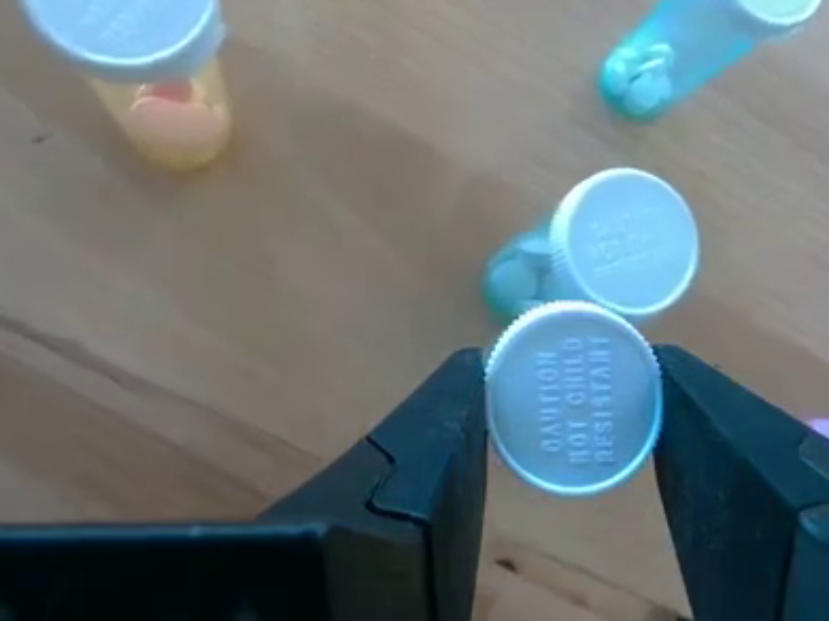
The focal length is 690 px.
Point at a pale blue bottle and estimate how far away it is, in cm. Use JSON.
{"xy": [572, 398], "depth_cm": 9.8}
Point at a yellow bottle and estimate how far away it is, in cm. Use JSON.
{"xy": [132, 32], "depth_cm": 10.2}
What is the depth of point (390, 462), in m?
0.068
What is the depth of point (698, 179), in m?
0.200
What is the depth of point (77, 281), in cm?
14.8
